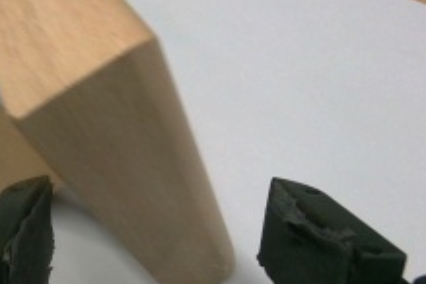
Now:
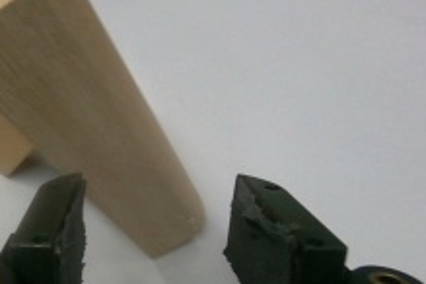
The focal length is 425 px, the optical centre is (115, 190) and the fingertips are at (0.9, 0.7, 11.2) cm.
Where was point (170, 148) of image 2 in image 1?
[216, 203]
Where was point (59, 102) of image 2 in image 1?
[126, 166]
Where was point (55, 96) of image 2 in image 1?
[123, 161]
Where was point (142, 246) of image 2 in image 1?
out of view
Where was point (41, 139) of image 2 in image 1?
[99, 202]
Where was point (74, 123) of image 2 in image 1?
[136, 186]
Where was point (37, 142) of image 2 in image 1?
[94, 205]
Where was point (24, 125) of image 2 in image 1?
[84, 189]
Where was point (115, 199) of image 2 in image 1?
[155, 251]
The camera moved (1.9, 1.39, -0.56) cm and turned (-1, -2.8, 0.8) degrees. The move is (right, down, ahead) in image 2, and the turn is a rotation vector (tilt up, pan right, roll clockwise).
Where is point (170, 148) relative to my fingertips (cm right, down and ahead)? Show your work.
Match in image 1: (216, 203)
Lens distortion: small
Without the rotation = (216, 203) rotated by (1, 2.8, -0.8) degrees = (238, 194)
Parallax in x = 238 − 170 = 68 px
Pixels from centre = 238 − 115 = 123 px
Depth = (focal length × move right − pixels from centre × move ahead) ÷ parallax = (425 × 1.9 − 123 × (-0.56)) ÷ 68 = (807.5 − (-68.88)) ÷ 68 = 876.38 ÷ 68 = 12.9 cm
Right of the camera = (x − centre x) × depth ÷ focal length = (170 − 115) × 12.9 ÷ 425 = 1.7 cm
Down from the camera = (y − centre y) × depth ÷ focal length = (148 − 190) × 12.9 ÷ 425 = -1.3 cm
Offset = (right, down, depth) − fingertips = (1.7, -1.3, 12.9) − (0.9, 0.7, 11.2) = (0.8, -2.0, 1.7) cm
Between the fingers? no
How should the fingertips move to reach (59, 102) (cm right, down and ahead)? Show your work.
Match in image 1: (126, 166)
Lens distortion: small
Without the rotation = (126, 166) rotated by (1, 2.8, -0.8) degrees = (146, 158)
Parallax in x = 146 − 59 = 87 px
Pixels from centre = 146 − 115 = 31 px
Depth = (focal length × move right − pixels from centre × move ahead) ÷ parallax = (425 × 1.9 − 31 × (-0.56)) ÷ 87 = (807.5 − (-17.36)) ÷ 87 = 824.86 ÷ 87 = 9.5 cm
Right of the camera = (x − centre x) × depth ÷ focal length = (59 − 115) × 9.5 ÷ 425 = -1.3 cm
Down from the camera = (y − centre y) × depth ÷ focal length = (102 − 190) × 9.5 ÷ 425 = -2.0 cm
Offset = (right, down, depth) − fingertips = (-1.3, -2.0, 9.5) − (0.9, 0.7, 11.2) = (-2.2, -2.7, -1.7) cm
Between the fingers? no
